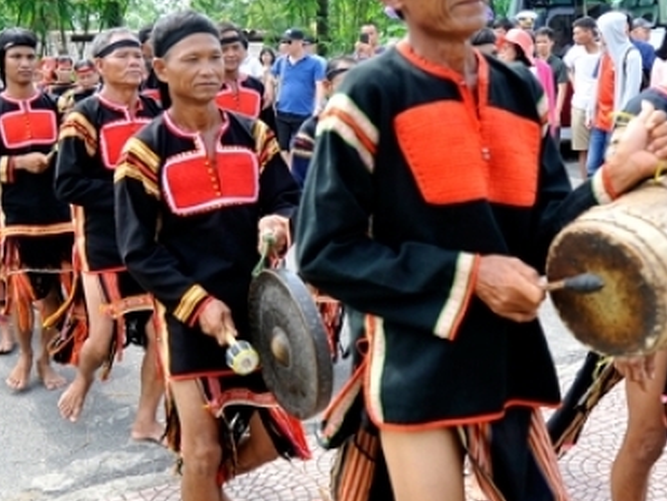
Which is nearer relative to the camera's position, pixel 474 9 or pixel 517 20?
pixel 474 9

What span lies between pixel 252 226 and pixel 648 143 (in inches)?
63.4

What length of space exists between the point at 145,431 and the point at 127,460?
0.21 metres

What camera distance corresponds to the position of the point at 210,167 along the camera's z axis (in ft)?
12.1

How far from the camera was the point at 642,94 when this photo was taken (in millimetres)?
3307

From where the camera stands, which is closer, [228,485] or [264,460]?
[264,460]

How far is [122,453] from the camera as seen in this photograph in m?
5.15

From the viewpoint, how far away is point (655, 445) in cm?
332

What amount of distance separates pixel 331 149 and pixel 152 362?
2836 millimetres

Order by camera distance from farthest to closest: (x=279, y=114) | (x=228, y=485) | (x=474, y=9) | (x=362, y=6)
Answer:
(x=362, y=6) > (x=279, y=114) > (x=228, y=485) > (x=474, y=9)

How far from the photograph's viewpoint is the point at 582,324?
7.77 feet

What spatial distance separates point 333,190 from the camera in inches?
92.1

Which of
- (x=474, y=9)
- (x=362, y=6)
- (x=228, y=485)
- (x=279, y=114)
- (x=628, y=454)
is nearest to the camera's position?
(x=474, y=9)

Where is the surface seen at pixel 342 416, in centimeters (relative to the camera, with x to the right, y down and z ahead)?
(2, 41, 265)

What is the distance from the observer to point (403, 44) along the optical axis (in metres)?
2.46

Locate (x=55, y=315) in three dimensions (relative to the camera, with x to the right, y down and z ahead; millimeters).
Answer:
(-1468, 344, 5805)

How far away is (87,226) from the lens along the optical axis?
521 cm

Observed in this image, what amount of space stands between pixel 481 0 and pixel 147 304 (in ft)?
9.95

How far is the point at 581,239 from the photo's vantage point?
231cm

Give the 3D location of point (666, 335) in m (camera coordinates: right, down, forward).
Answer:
(0.70, 0.18, 2.23)

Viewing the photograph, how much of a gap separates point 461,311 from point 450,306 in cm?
3

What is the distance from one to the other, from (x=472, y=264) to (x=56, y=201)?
4.44m

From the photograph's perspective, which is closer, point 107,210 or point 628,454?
point 628,454
